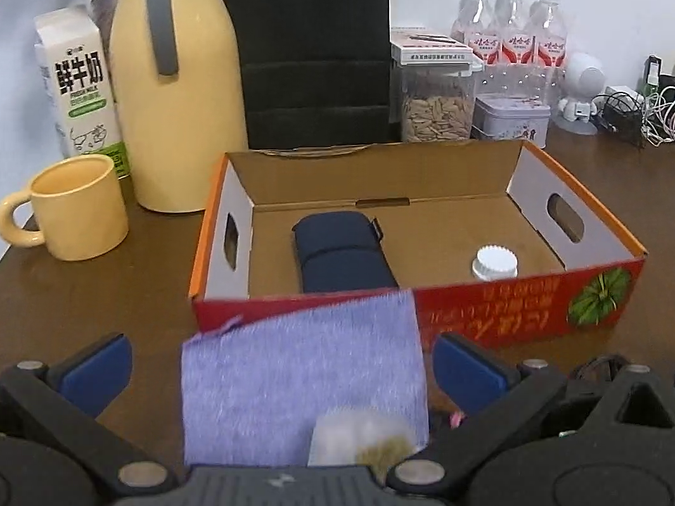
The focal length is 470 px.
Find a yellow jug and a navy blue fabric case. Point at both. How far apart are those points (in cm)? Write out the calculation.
Yellow jug: at (175, 61), depth ≈ 41.0 cm
Navy blue fabric case: at (340, 255), depth ≈ 37.1 cm
Offset in the image plane ≈ 22.6 cm
Depth offset = 41.0 - 37.1 = 3.9 cm
Distance = √(offset in the image plane² + depth offset²) = √(22.6² + 3.9²) = 22.9 cm
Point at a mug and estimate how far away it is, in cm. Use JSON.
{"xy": [76, 198], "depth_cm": 41.2}
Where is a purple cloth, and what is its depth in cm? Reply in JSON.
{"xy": [259, 384], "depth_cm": 24.9}
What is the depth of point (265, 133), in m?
0.618
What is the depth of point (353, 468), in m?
0.061
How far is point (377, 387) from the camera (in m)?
0.252
